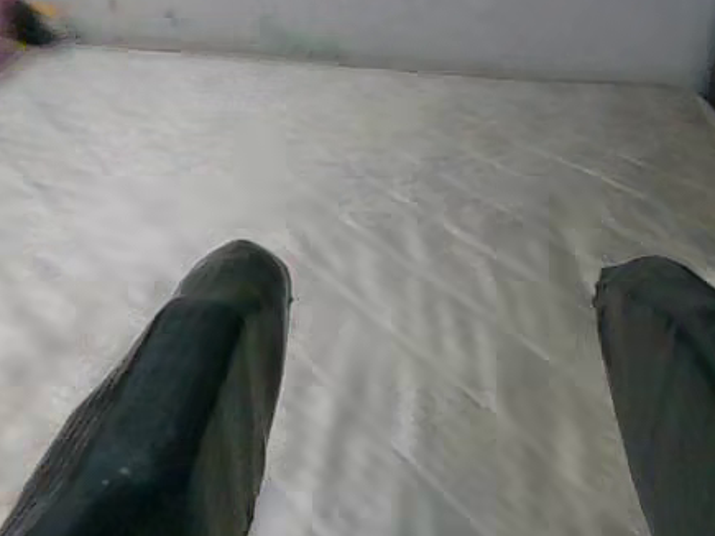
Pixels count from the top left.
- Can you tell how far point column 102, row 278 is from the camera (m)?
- The camera is 0.744 m from point column 102, row 278.
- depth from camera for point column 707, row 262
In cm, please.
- Close to 80.0 cm.
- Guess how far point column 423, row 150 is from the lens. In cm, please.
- Somewhere near 101.5 cm.
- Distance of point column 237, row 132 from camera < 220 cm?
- yes
